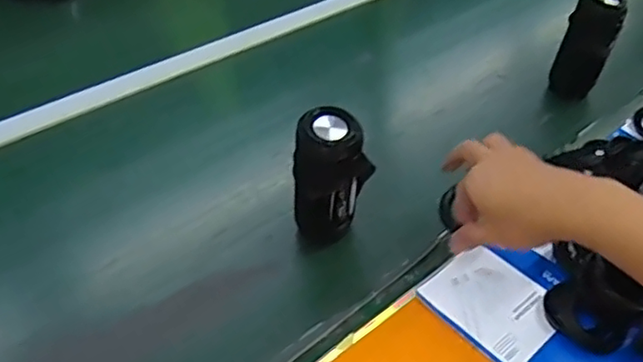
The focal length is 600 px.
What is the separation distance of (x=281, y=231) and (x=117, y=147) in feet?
1.805

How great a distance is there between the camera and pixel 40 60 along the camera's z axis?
126.5 centimetres

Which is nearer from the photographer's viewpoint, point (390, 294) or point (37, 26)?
point (390, 294)

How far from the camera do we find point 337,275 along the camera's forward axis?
691 mm

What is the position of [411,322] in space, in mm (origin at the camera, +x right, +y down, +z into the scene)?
(86, 136, 577)

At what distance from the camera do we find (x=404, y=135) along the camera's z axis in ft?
2.922

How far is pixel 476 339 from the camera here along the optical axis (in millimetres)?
565

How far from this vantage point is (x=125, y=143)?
1.112m

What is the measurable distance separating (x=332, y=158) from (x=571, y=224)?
0.737ft

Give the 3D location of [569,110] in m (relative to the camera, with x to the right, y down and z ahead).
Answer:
(0.368, -0.104, 0.892)

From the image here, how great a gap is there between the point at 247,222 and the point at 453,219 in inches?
9.25

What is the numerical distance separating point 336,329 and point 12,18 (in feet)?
3.431

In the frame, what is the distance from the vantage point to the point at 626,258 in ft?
1.428

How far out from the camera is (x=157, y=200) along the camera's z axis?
3.727 feet

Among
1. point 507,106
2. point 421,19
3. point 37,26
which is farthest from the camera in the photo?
point 37,26

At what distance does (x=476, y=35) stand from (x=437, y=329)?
74.9 cm

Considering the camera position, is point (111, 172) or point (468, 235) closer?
point (468, 235)

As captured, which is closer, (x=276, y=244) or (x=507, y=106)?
(x=276, y=244)

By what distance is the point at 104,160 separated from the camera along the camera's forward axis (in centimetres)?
116.5

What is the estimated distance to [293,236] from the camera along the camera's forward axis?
692mm

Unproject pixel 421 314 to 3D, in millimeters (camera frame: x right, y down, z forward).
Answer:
(97, 130, 583)

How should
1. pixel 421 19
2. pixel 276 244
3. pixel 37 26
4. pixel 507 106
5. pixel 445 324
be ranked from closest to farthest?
pixel 445 324 < pixel 276 244 < pixel 507 106 < pixel 421 19 < pixel 37 26

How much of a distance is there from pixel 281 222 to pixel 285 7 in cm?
117.1
